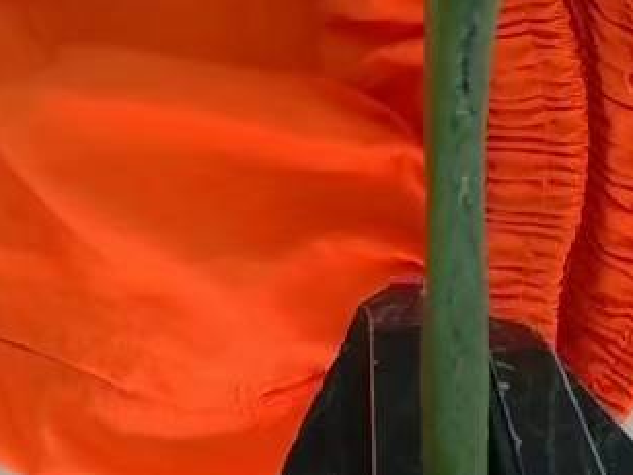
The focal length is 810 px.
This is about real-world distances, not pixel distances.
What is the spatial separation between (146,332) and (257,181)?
0.04m

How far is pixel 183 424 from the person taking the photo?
16.2 cm

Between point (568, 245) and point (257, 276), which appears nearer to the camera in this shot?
point (568, 245)

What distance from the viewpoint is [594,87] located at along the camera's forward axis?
0.367 feet

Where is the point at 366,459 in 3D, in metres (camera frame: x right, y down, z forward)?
(0.004, 0.017, 0.063)

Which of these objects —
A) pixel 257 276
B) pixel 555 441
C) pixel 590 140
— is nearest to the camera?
pixel 555 441

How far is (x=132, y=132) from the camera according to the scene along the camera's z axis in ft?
0.53

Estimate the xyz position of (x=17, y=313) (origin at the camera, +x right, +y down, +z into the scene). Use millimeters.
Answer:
(-60, 16, 169)

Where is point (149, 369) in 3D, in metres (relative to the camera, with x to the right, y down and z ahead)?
(-0.033, 0.026, 0.162)

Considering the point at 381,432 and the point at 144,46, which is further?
the point at 144,46

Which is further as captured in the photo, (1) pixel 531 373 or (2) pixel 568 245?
(2) pixel 568 245

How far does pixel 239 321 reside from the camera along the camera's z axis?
0.15m

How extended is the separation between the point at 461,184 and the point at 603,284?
6.2 centimetres

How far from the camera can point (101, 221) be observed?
15.8 centimetres

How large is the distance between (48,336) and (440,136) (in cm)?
12.8

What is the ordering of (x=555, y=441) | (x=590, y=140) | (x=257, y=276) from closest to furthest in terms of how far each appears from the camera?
(x=555, y=441)
(x=590, y=140)
(x=257, y=276)

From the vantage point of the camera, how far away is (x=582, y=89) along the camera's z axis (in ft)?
0.36

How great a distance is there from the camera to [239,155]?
0.15m

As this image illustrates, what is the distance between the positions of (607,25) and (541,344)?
58 millimetres

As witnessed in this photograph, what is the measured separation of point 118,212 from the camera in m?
0.16

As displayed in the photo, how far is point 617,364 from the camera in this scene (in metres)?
0.12
